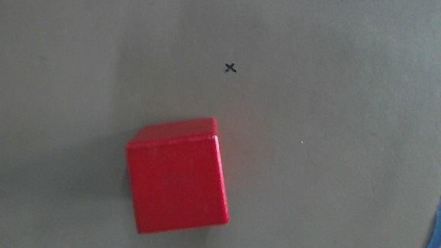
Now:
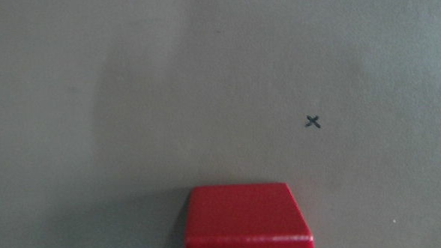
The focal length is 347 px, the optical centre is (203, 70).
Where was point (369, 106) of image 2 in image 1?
[271, 52]
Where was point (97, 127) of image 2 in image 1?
[64, 86]
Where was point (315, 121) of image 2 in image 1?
[232, 67]
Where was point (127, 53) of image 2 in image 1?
[83, 25]
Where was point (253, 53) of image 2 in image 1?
[180, 18]
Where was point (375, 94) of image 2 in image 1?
[275, 43]
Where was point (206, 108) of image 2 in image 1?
[147, 63]
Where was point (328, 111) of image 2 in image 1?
[241, 58]
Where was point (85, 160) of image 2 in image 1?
[56, 113]
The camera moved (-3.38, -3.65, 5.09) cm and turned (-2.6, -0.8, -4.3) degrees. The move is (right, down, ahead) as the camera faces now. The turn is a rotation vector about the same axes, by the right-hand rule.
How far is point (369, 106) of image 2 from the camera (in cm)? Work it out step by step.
Same point in image 1: (271, 52)
Lens distortion: small
With the camera's turn undone = (271, 52) rotated by (2.6, 0.8, 4.3) degrees = (278, 41)
Parallax in x = 278 - 369 = -91 px
Pixels from centre = 278 - 203 = 75 px
Depth = (focal length * move right - pixels from centre * move ahead) / parallax = (347 * (-3.38) - 75 * 5.09) / (-91) = (-1172.86 - 381.75) / (-91) = -1554.61 / (-91) = 17.1 cm
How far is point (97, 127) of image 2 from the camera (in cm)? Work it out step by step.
Same point in image 1: (64, 86)
Lens distortion: small
With the camera's turn undone = (64, 86) rotated by (2.6, 0.8, 4.3) degrees = (69, 60)
Parallax in y = 60 - 127 = -67 px
Pixels from centre = 60 - 70 = -10 px
Depth = (focal length * move down - pixels from centre * move ahead) / parallax = (347 * (-3.65) - (-10) * 5.09) / (-67) = (-1266.55 - (-50.9)) / (-67) = -1215.65 / (-67) = 18.1 cm
